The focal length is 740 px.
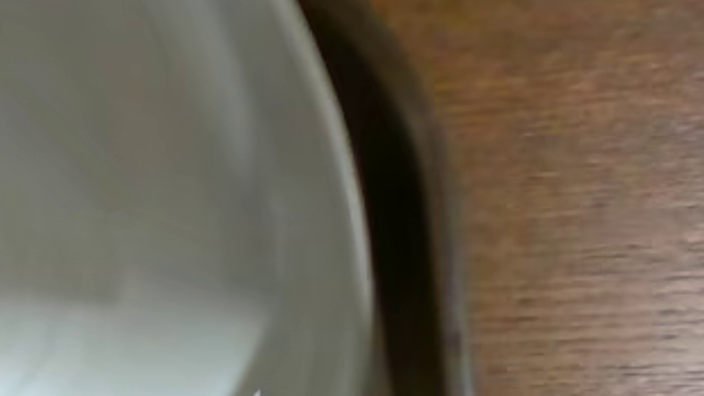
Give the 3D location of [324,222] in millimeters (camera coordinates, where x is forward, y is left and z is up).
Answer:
(115, 4, -4)

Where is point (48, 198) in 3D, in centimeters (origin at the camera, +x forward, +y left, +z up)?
(12.4, 5.3, 0.0)

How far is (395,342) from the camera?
12.2 cm

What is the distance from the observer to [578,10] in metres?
0.109

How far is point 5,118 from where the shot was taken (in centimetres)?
12.0

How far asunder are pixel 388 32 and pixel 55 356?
0.273ft

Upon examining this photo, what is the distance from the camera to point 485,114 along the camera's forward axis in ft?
0.376

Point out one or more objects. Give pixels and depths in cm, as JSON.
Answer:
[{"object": "wooden table", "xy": [698, 1], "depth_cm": 10.7}, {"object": "tray", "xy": [415, 295], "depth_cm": 11.8}]

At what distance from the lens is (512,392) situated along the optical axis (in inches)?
5.00

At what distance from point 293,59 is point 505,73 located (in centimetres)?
3.2

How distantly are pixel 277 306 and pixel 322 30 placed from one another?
0.045 meters

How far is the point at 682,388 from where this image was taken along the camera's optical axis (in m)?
0.124

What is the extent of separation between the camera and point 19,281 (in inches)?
5.08

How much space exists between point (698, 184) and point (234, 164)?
0.231 ft

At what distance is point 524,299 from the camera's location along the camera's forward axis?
12.2 centimetres
